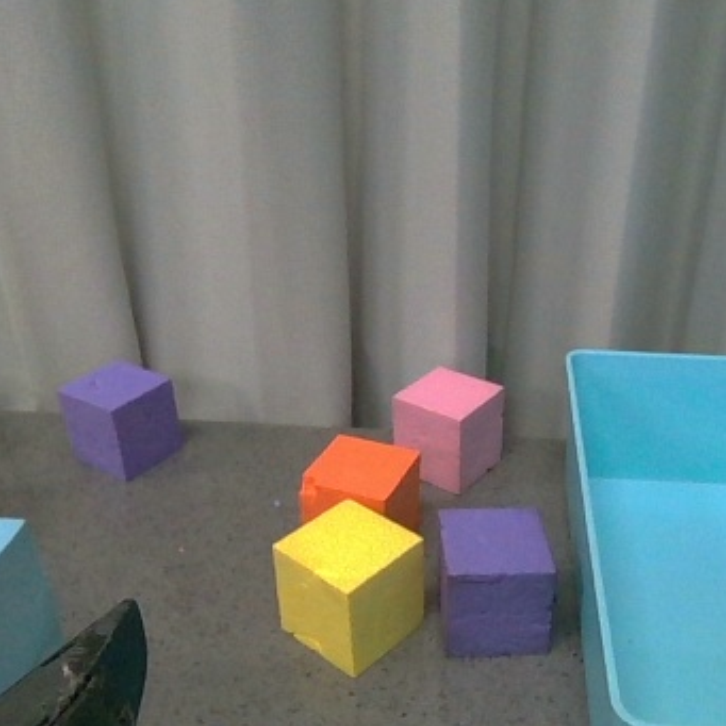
How far should the end effector advance along its axis to be level with the yellow cube at (352, 567)? [meters] Roughly is fine. Reply in plain English. -> Looks like 0.28 m.
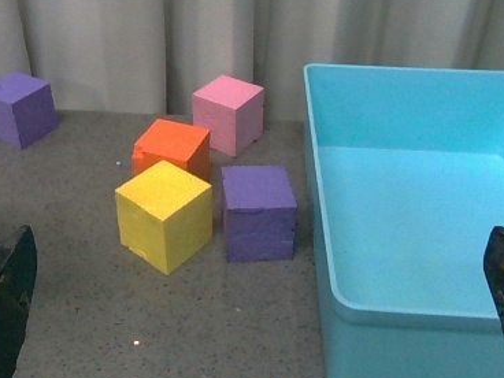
How far should the end effector advance along its axis to be level with the yellow cube at (166, 204)? [meters] Roughly is fine. Reply in plain English. -> Looks like 0.28 m.
